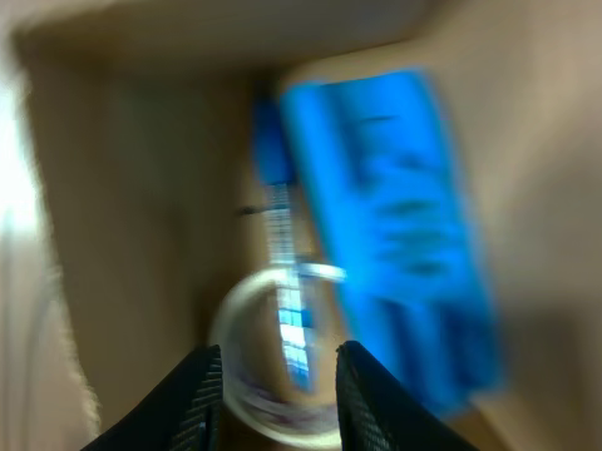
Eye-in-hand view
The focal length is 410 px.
Q1. I'm wondering how far the pen at (x=282, y=226) is from the packet at (x=393, y=214). Roughly is fine. Answer in a sentence.
A1. Taking depth into account, the packet at (x=393, y=214) and the pen at (x=282, y=226) are 54 millimetres apart.

Q2. Using depth, how far is point (x=557, y=45) from point (x=559, y=381)? Roughly is fine. Answer in a sentence.
A2. In the real scene, point (x=557, y=45) and point (x=559, y=381) are separated by 166 millimetres, point to point.

Q3. Estimate how far point (x=455, y=281) lies from point (x=203, y=419) in the physical scene. Roughly is fine. Answer in a sentence.
A3. Point (x=455, y=281) lies at a distance from point (x=203, y=419) of about 118 millimetres.

